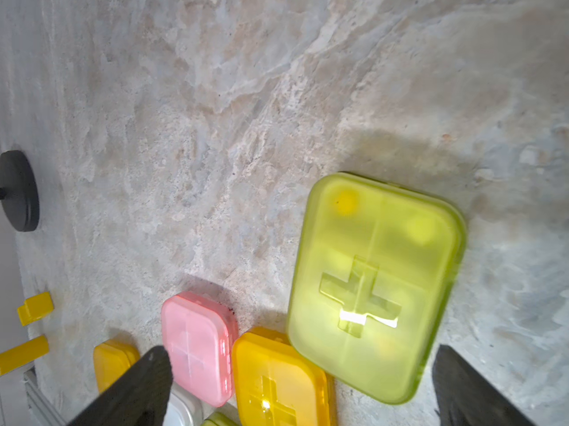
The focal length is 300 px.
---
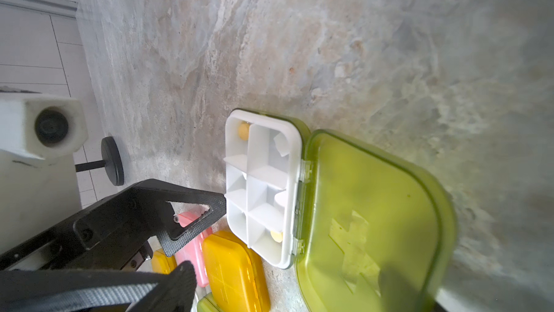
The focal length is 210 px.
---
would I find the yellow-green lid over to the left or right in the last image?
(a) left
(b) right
b
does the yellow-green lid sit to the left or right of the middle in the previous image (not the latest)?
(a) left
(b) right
b
